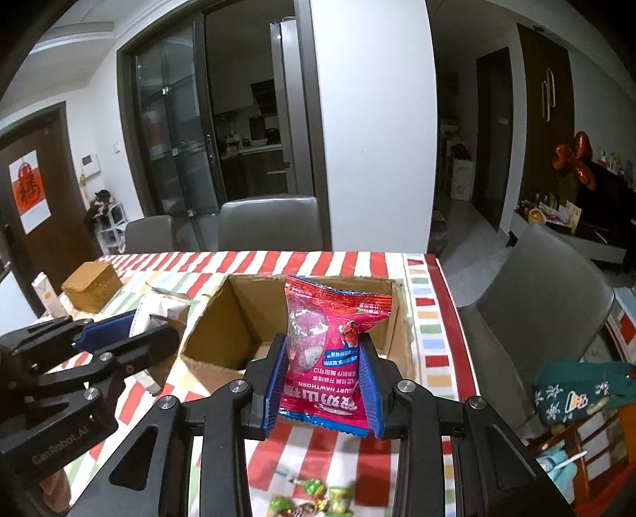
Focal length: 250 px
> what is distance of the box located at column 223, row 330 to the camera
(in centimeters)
31.2 centimeters
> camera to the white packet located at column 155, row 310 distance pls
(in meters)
0.115 meters
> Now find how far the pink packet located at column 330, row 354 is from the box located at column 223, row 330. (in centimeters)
25.3 centimeters
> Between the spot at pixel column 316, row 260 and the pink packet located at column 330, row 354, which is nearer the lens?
the pink packet located at column 330, row 354
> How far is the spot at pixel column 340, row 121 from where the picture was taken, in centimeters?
107.2 centimeters
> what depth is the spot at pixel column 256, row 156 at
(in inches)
122.9 inches
